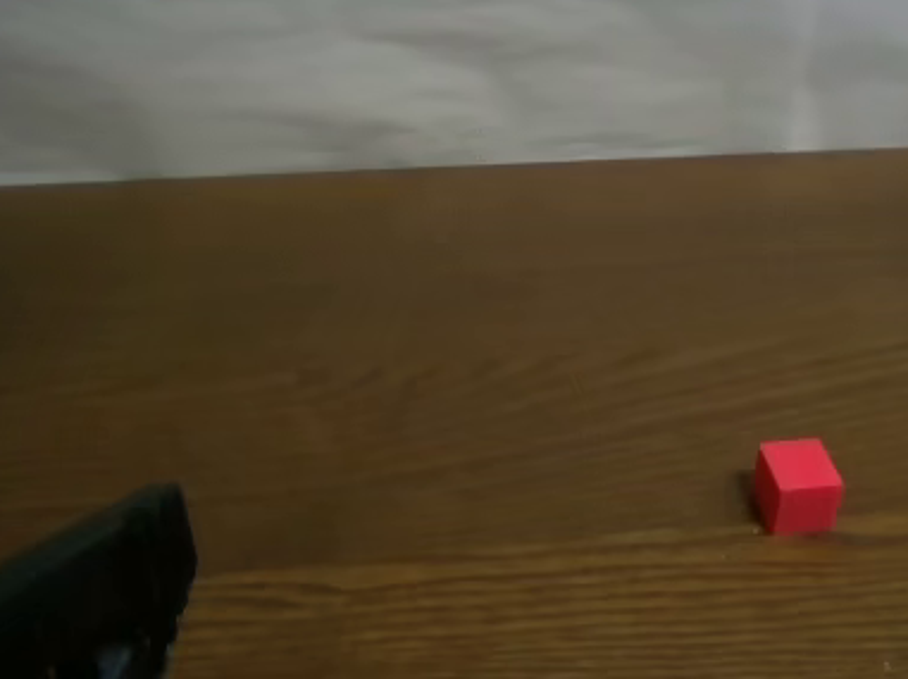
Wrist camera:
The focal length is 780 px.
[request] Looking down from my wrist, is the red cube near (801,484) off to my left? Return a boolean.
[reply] False
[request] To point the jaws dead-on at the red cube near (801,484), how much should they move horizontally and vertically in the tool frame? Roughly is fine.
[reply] 9 cm right, 14 cm down
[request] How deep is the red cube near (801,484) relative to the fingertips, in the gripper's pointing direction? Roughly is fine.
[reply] Approximately 16 cm
